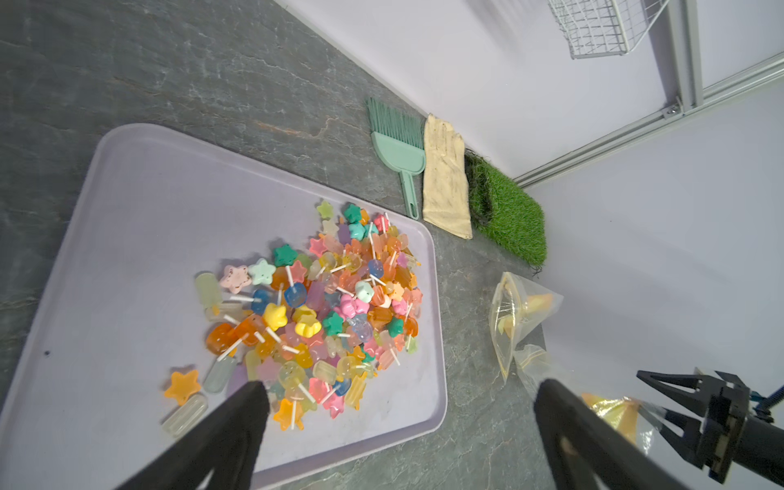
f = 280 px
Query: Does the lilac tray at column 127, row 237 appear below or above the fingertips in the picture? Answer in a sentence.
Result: The lilac tray at column 127, row 237 appears above the fingertips in the picture.
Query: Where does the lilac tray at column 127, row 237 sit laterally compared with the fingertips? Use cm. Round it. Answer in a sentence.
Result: Seen from the wrist camera, the lilac tray at column 127, row 237 is offset from the fingertips by 20 centimeters to the left.
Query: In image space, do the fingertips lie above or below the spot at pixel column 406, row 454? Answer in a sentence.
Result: In the photo, the fingertips are above the spot at pixel column 406, row 454.
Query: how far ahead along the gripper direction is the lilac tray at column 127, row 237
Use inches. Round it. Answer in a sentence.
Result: Ignoring sideways offset, the lilac tray at column 127, row 237 is ahead of the fingertips along the tool axis by 5 inches.
